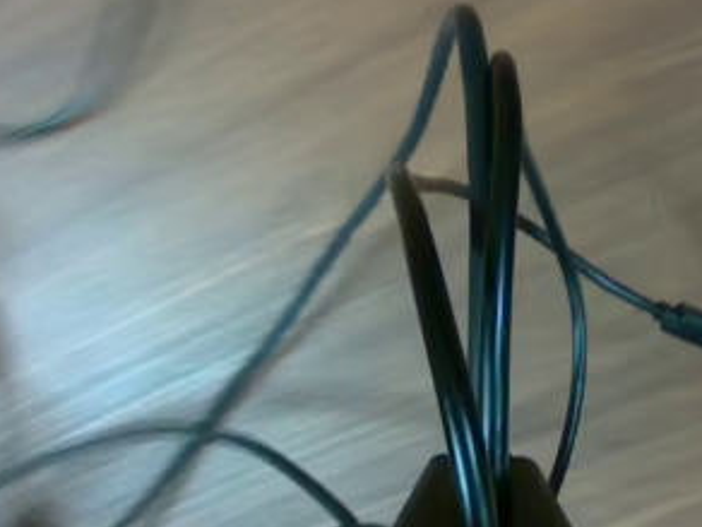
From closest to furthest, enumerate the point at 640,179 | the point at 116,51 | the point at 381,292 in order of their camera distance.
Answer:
1. the point at 640,179
2. the point at 381,292
3. the point at 116,51

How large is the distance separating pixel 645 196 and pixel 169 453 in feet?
0.611

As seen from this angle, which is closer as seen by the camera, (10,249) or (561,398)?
(561,398)

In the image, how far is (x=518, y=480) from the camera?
0.274ft

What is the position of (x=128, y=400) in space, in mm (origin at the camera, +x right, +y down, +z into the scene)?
(-76, 48, 297)

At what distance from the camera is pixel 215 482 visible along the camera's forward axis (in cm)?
28.7

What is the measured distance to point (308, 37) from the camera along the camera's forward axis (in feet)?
0.881

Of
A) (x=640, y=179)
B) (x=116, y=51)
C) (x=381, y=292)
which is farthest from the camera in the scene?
(x=116, y=51)

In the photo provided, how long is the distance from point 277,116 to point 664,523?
183 mm

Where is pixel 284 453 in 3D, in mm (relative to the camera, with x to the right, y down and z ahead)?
(-21, 64, 277)

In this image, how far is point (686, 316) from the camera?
0.228m

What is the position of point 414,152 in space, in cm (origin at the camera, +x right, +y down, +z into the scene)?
(2.2, -3.7, 25.7)

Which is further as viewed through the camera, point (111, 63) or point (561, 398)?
point (111, 63)

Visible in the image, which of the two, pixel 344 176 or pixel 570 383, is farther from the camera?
pixel 344 176

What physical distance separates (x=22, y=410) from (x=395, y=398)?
14.3cm

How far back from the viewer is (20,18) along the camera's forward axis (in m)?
0.309

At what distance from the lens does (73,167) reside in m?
0.302

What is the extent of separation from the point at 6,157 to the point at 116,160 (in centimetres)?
4.7

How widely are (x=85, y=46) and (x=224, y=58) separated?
0.056m

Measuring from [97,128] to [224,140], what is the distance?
0.051 metres

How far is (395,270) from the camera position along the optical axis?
10.27 inches

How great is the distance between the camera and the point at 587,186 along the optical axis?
0.778ft

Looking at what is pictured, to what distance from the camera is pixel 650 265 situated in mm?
231
